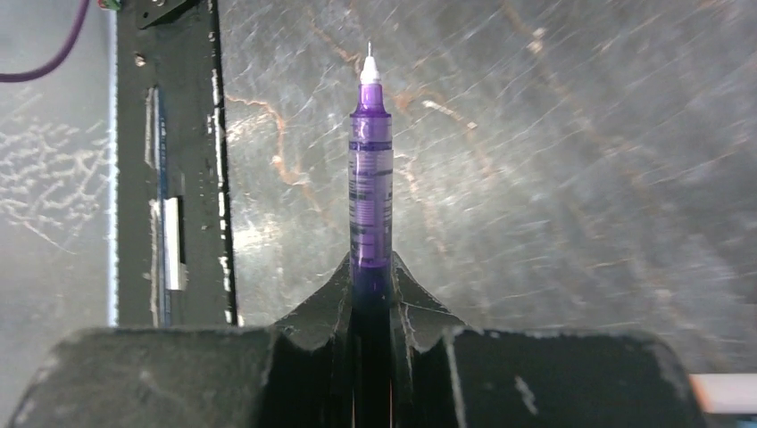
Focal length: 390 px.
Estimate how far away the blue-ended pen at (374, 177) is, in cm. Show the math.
True size: about 1.1 cm
Endpoints: (348, 177), (391, 177)
Size in the image = 391 - 348 = 43 px
Depth = focal length * true size / size in the image = 390 * 1.1 / 43 = 10.0 cm
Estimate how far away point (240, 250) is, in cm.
25.7
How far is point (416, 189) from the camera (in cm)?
20.9
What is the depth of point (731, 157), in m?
0.15
